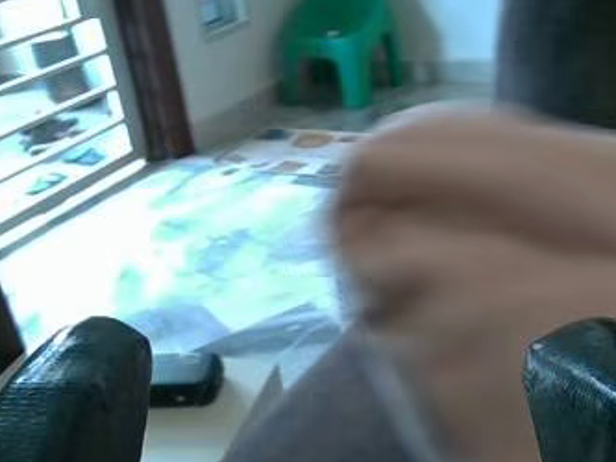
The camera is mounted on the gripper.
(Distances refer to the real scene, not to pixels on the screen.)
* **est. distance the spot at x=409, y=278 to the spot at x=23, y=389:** 6 inches.
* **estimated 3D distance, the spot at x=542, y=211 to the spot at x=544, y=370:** 5 inches.
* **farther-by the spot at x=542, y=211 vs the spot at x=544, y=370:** 5 inches.
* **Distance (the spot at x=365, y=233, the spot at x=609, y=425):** 7 inches.
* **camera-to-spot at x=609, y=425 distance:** 3 inches.
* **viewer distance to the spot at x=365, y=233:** 9 inches.
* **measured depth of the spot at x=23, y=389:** 3 inches.
